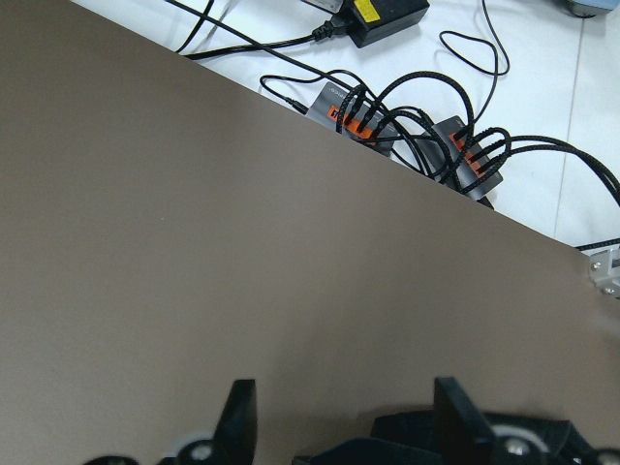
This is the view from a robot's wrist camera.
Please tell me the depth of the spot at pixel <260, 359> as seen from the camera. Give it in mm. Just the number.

312

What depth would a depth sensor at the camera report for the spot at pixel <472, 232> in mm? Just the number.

401

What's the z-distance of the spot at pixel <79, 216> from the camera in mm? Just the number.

309

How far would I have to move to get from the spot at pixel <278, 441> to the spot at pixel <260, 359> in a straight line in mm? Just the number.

53

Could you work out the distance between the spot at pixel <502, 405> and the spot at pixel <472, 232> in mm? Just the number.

145

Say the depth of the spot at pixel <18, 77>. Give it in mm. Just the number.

326

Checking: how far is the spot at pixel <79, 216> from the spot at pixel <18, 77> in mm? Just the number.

116

